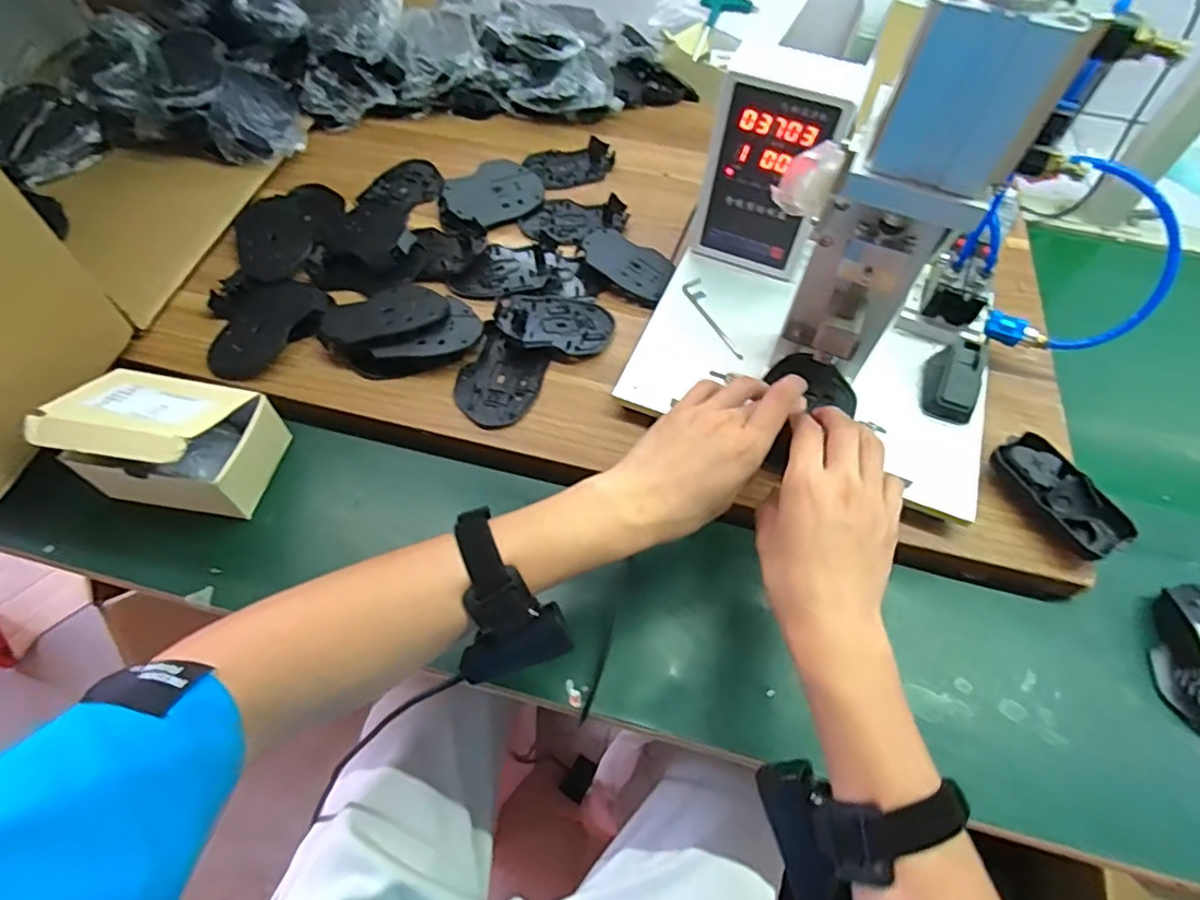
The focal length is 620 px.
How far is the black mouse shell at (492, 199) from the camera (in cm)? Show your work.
Edges: (450, 214), (535, 174)
True span ≈ 10.5 cm
Span in pixels = √((535 − 450)² + (214 − 174)²) = 94 px
Depth = focal length × true span / span in pixels = 620 × 10.5 / 94 = 69.3 cm
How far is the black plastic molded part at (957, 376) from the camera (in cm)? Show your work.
Edges: (958, 338), (958, 425)
True span ≈ 7.4 cm
Span in pixels = 425 − 338 = 87 px
Depth = focal length × true span / span in pixels = 620 × 7.4 / 87 = 52.7 cm
